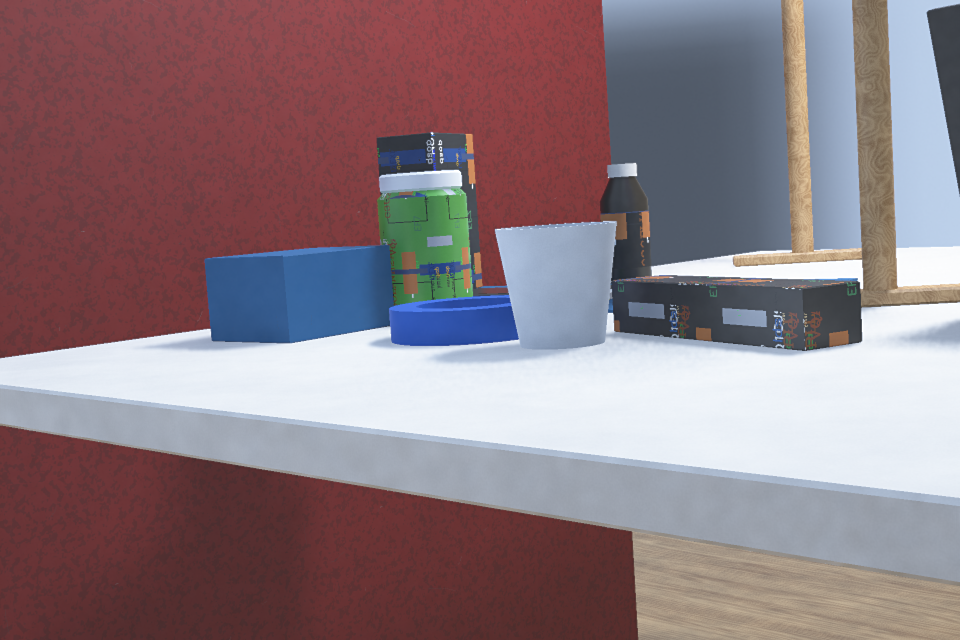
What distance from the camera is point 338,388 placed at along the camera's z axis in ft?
2.310

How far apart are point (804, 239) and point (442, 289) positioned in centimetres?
59.7

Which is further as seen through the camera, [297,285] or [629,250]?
[629,250]

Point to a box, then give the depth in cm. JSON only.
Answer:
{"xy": [299, 294], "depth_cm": 96.6}

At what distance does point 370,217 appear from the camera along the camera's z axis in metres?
1.616

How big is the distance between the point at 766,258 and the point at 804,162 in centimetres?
11.8

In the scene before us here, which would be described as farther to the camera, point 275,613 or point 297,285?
point 275,613

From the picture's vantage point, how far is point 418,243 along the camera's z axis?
3.386 feet

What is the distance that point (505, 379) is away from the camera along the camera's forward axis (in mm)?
695

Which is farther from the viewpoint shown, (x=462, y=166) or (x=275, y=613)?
(x=275, y=613)

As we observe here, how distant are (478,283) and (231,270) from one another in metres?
0.440

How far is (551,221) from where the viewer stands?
1.865m

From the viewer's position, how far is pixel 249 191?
4.866ft

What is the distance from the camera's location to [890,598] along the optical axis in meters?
2.377

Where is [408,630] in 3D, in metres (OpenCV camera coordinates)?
(-0.094, 0.409, 1.676)

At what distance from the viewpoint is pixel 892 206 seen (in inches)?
36.85

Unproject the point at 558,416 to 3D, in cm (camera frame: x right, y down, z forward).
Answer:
(3.5, 4.3, 56.9)

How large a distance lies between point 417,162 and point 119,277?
0.348 metres
